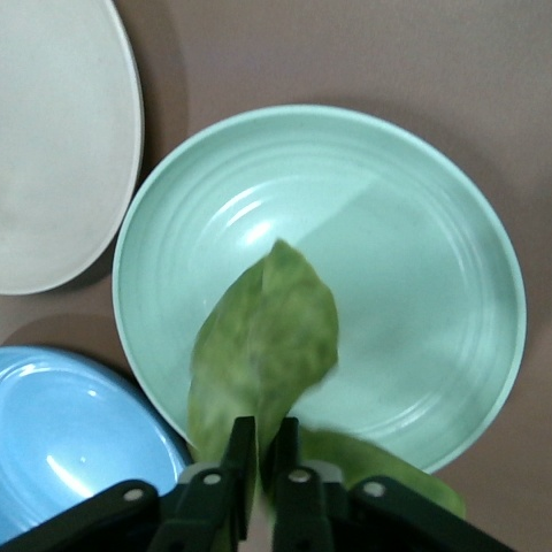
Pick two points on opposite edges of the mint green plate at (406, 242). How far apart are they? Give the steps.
Real span ≈ 18.4 cm
Edges: (117, 250), (524, 310)
Apparent span = sqrt((524 - 117)^2 + (310 - 250)^2) = 411 px
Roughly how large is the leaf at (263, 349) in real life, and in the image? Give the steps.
Real span ≈ 7.4 cm
Edges: (191, 440), (319, 279)
Apparent span = sqrt((319 - 191)^2 + (440 - 279)^2) = 206 px
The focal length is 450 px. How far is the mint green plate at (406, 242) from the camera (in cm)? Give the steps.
Depth = focal length * real span / apparent span = 450 * 18.4 / 411 = 20.1 cm
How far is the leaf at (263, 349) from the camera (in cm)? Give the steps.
Depth = focal length * real span / apparent span = 450 * 7.4 / 206 = 16.2 cm
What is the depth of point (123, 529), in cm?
10.1
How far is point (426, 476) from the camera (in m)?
0.14
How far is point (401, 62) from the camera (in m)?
0.18
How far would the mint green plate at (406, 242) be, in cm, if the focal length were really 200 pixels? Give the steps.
Depth = focal length * real span / apparent span = 200 * 18.4 / 411 = 9.0 cm
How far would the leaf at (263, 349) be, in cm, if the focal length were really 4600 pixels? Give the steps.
Depth = focal length * real span / apparent span = 4600 * 7.4 / 206 = 165.2 cm
